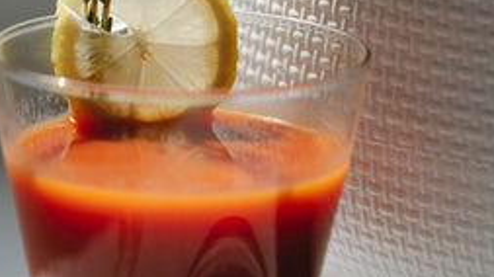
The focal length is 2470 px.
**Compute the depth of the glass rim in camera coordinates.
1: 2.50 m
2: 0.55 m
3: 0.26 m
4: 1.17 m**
2

